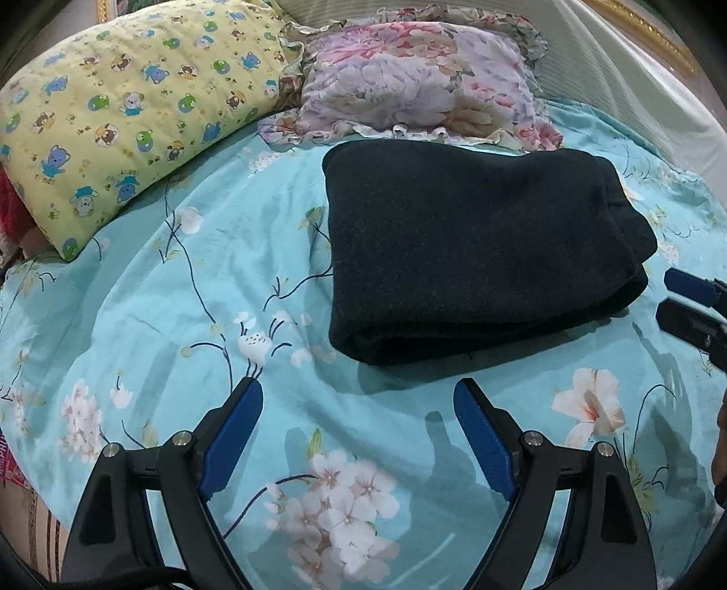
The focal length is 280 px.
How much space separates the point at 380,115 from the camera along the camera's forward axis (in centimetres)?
32.6

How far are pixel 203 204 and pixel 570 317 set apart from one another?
1.128ft

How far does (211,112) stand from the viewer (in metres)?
0.26

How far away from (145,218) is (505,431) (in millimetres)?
361

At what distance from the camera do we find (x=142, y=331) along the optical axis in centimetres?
16.7

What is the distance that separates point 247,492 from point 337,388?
0.07 m

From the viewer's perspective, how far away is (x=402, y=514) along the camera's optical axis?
101 millimetres

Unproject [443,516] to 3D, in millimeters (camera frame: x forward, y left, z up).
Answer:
(98, -40, -98)

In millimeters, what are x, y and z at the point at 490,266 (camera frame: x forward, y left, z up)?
(130, -67, 20)

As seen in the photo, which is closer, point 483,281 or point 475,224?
point 483,281

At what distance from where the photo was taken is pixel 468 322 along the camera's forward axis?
117 mm

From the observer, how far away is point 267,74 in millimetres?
303

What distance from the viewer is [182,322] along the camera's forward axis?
17.3 centimetres

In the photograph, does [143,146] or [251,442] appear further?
[143,146]

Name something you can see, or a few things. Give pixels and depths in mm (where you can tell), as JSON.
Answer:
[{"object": "yellow cartoon-print pillow", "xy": [118, 118]}, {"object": "black pants", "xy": [472, 245], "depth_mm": 136}, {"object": "floral ruffled pillow", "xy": [422, 86], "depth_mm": 288}, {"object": "turquoise floral bedsheet", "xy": [181, 317], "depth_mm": 176}]

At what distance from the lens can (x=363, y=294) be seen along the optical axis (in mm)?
111

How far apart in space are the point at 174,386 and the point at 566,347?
0.840 ft
